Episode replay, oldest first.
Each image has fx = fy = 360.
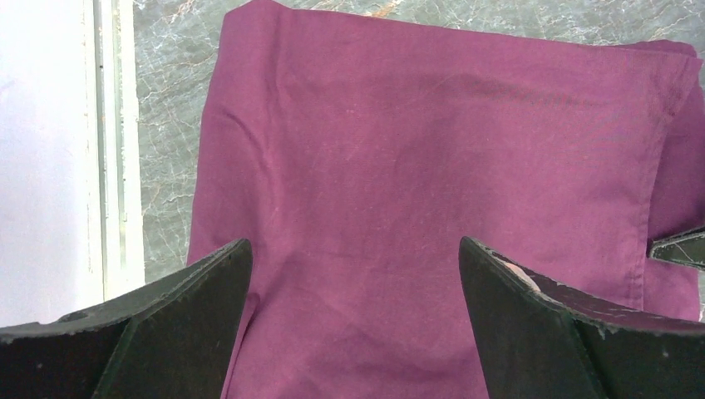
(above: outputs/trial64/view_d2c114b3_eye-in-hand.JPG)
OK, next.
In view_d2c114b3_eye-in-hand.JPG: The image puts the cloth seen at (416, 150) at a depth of 26.7 cm.
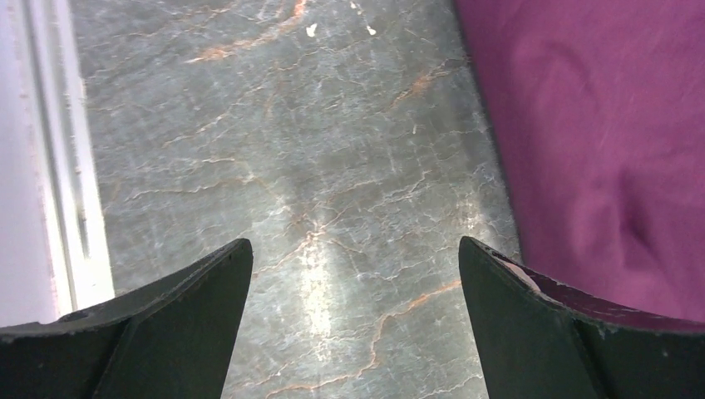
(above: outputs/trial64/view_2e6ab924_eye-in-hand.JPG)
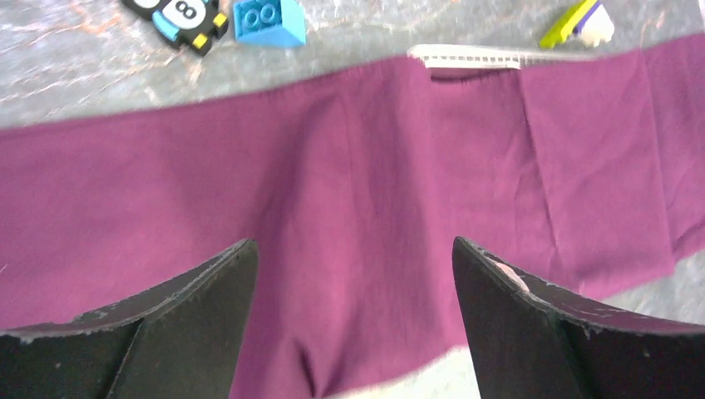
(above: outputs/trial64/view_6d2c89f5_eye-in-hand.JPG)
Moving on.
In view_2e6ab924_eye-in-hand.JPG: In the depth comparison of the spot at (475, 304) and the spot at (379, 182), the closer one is the spot at (475, 304).
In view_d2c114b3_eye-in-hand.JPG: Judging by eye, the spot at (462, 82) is 25.7 cm from the camera.
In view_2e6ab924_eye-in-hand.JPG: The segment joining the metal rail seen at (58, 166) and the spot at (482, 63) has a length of 37.3 cm.
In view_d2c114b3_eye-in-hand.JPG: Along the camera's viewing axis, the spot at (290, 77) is 26.1 cm out.
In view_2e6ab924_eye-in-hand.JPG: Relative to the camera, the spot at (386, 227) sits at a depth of 29.6 cm.
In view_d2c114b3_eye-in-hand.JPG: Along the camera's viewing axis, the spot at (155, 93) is 33.0 cm out.
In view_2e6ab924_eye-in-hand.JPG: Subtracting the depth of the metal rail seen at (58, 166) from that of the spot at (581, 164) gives -6.4 cm.
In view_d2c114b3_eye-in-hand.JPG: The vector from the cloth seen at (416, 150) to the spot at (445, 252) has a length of 7.9 cm.
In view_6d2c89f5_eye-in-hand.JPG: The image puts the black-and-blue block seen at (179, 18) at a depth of 27.5 cm.
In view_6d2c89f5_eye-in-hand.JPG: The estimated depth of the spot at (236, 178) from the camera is 30.2 cm.
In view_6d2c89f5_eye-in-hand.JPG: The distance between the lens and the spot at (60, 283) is 24.9 cm.
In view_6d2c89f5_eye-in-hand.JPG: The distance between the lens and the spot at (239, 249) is 12.6 cm.
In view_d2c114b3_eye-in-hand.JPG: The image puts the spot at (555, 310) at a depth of 7.7 cm.
